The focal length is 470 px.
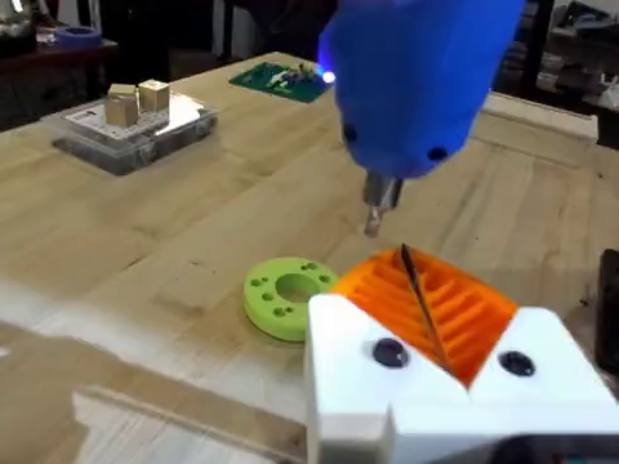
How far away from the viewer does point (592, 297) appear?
47.9 cm

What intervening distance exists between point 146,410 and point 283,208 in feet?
0.93

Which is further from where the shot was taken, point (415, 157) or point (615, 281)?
point (615, 281)

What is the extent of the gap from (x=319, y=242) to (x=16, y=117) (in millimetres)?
2395

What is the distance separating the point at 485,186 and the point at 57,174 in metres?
0.54

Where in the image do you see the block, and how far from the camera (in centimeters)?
(290, 295), 40.7 centimeters

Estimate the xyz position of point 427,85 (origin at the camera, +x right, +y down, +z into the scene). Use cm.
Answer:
(2.7, -3.4, 11.0)

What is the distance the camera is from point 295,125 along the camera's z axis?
2.419ft

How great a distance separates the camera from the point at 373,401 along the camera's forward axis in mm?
96

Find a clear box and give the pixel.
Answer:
[130, 152]

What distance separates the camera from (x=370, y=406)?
3.73 inches

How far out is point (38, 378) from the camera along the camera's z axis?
0.31m

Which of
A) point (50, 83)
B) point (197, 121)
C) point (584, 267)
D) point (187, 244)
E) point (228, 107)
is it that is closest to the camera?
point (187, 244)

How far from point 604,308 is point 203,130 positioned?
52.3 centimetres

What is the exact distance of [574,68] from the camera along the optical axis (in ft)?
5.13

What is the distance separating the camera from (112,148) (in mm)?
533

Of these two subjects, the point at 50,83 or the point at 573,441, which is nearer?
the point at 573,441

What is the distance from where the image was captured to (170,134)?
0.60 metres

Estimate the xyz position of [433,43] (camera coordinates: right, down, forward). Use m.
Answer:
(0.027, -0.042, 0.105)
